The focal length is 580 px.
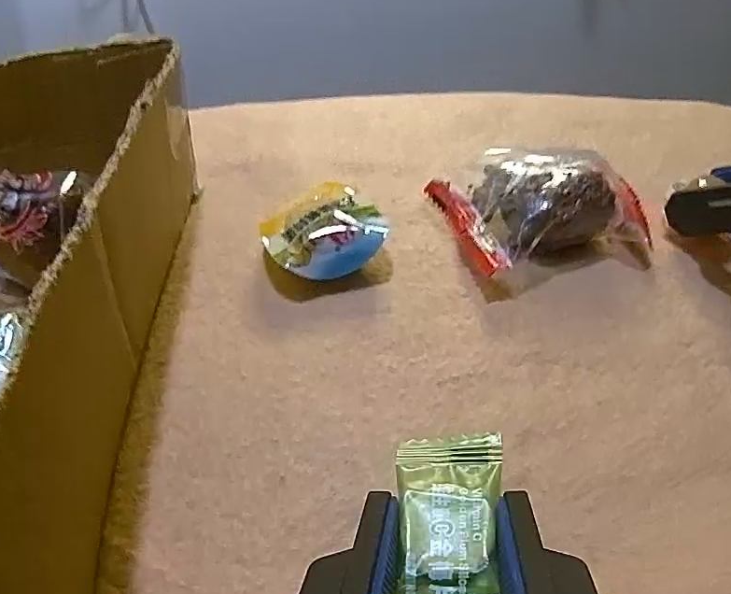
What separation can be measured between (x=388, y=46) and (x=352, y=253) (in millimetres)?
545

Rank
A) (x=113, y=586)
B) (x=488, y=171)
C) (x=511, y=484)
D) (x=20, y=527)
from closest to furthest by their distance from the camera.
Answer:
(x=20, y=527) < (x=113, y=586) < (x=511, y=484) < (x=488, y=171)

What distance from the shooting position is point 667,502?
0.13 metres

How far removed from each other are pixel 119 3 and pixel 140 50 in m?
0.47

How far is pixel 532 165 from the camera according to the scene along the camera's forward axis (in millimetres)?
201

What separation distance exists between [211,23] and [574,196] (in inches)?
21.43

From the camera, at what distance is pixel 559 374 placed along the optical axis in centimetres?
16.4

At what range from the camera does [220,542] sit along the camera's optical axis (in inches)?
4.97

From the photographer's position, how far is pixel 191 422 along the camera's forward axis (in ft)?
0.49

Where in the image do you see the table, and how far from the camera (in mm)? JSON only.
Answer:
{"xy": [645, 394], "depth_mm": 159}

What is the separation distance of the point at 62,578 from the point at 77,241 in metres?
0.07

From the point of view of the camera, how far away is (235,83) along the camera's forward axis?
2.102 feet

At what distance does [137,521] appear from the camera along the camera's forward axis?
128mm

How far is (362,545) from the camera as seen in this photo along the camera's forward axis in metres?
0.10

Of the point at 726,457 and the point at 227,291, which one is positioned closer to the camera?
the point at 726,457

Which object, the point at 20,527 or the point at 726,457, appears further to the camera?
the point at 726,457

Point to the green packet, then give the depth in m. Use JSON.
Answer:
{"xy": [448, 535], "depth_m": 0.114}

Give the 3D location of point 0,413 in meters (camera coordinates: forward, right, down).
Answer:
(0.077, -0.060, 0.017)

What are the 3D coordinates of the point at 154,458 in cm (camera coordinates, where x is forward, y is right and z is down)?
(14.2, -5.8, 4.1)
